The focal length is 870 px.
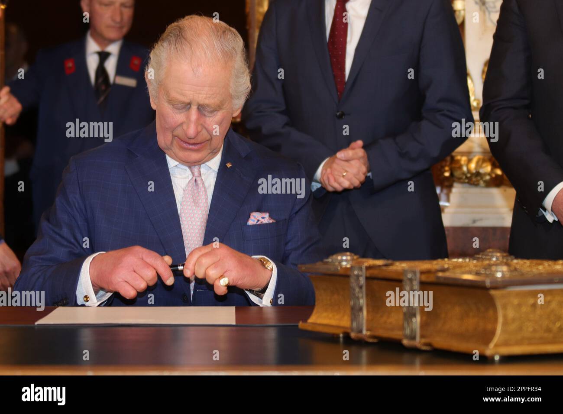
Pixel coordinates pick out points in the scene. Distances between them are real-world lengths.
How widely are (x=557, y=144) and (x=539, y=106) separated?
155mm

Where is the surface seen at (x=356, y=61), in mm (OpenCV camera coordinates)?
(293, -570, 3412)

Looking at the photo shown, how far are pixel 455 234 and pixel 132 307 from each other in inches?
115

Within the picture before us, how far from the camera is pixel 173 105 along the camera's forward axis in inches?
98.2

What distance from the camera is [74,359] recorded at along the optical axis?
4.75 ft

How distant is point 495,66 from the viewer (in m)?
3.14

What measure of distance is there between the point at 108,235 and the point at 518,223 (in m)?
1.45

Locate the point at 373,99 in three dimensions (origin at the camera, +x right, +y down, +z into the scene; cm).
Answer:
(36, -42, 342)

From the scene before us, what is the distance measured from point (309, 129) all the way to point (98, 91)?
1.86 m

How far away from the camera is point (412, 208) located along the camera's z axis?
343cm

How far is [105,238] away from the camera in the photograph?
2.51m

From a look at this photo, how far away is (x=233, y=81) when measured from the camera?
258cm

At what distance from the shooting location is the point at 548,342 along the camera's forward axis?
1440mm

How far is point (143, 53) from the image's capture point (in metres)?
4.91

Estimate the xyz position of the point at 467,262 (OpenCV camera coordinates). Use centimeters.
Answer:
(34, 10, 160)

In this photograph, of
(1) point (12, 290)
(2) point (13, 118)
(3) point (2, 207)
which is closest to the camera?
(1) point (12, 290)

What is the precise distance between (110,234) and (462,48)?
1.71m

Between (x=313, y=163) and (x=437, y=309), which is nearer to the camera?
(x=437, y=309)

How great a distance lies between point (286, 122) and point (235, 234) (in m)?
1.04

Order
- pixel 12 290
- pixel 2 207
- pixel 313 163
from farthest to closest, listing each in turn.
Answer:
pixel 2 207
pixel 313 163
pixel 12 290

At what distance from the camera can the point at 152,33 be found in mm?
5949

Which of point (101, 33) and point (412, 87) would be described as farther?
point (101, 33)
